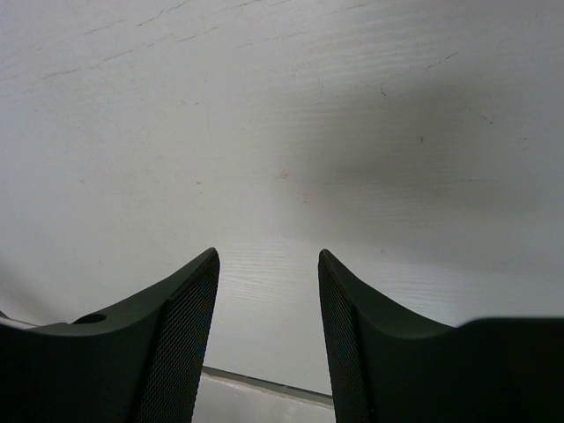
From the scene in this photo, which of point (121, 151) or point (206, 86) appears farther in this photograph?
point (121, 151)

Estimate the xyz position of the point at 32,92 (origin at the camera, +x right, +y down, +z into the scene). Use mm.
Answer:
(-170, -84, 232)

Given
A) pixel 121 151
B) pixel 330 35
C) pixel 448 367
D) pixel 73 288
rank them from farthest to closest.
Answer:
pixel 73 288 > pixel 121 151 > pixel 330 35 > pixel 448 367

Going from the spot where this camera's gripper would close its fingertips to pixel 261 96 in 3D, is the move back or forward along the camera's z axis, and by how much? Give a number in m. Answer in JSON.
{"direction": "forward", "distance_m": 0.026}

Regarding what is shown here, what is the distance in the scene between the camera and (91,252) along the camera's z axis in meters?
0.362

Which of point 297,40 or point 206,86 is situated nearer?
point 297,40

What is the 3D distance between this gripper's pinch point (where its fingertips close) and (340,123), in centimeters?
7.5

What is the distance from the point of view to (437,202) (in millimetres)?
180

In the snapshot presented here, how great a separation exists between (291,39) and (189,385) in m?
0.142

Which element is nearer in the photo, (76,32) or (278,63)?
(278,63)

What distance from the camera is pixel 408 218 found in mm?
193

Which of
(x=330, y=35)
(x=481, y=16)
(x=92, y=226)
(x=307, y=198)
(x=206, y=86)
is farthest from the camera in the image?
(x=92, y=226)

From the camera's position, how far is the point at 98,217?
1.016 feet

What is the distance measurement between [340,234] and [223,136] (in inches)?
3.71

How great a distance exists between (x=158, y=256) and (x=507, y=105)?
285 mm

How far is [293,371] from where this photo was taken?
38.3 centimetres

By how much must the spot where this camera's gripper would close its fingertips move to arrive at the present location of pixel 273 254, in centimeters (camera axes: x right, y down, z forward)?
(0.0, 1.1, 10.7)

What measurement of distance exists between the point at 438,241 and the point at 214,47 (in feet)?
0.519

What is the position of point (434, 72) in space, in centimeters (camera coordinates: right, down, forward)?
(6.2, -5.9, 14.1)

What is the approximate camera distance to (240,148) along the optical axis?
7.97 inches

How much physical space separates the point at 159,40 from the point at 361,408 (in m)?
0.183

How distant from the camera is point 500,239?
7.15 inches

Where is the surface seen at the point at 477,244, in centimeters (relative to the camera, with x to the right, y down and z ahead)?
(10.7, 1.5, 18.9)

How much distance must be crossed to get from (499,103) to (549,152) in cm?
3.2

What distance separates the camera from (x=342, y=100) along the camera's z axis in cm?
16.2

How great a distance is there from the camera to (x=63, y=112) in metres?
0.234

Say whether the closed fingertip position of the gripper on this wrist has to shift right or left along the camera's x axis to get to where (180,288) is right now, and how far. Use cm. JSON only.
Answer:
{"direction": "left", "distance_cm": 2.2}
